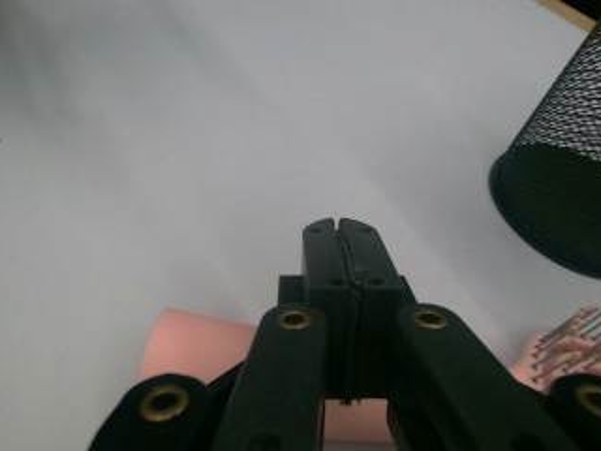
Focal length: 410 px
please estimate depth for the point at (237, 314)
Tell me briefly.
The point at (237, 314) has a depth from the camera of 0.138 m.

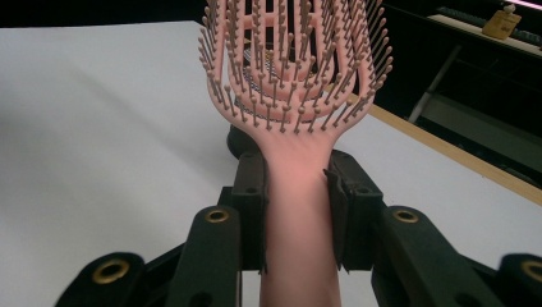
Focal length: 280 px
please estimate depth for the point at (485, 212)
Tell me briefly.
The point at (485, 212) has a depth from the camera of 0.304 m.

